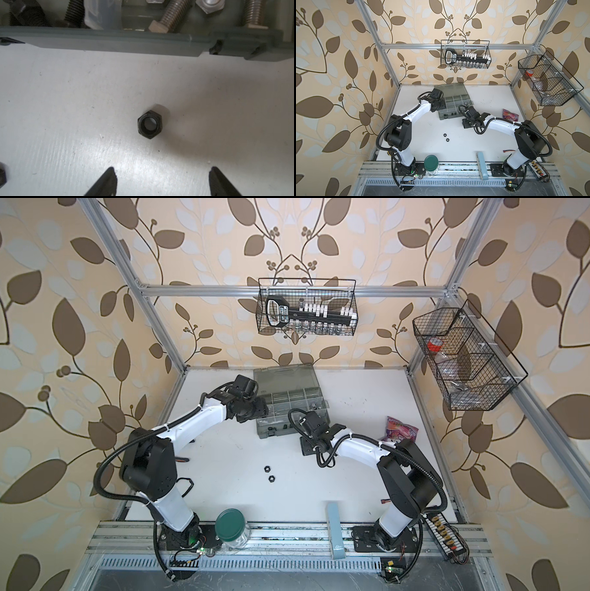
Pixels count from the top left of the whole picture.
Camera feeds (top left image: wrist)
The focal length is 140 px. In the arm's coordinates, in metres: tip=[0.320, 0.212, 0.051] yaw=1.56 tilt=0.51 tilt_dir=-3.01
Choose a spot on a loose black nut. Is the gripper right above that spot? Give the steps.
Loose black nut: pixel (149, 126)
Where the gripper would land: (164, 155)
Error right in the picture ≈ -0.014 m
Error up in the picture ≈ 0.026 m
Picture right, in the arm's axes = (cos(yaw), sin(yaw)) = (cos(1.56), sin(1.56)) = (0.011, 1.000)
Picture up, in the arm's axes = (-sin(yaw), cos(yaw)) = (-1.000, 0.011)
Move = error right · picture right + error up · picture up = -0.014 · (0.011, 1.000) + 0.026 · (-1.000, 0.011) = (-0.026, -0.014) m
Goal = tip + move = (0.320, 0.212) + (-0.026, -0.014) = (0.294, 0.198) m
Distance to move = √((-0.026)² + (-0.014)²) = 0.030 m
Lined up (within 0.02 m)? 0.030 ≥ 0.02, so no
